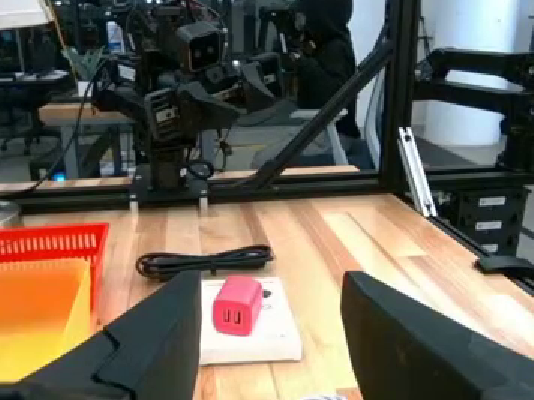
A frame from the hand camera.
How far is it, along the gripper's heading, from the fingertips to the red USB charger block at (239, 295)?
24.8 centimeters
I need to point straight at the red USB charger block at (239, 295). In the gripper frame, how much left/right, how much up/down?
left 0.5 centimeters, down 14.3 centimeters
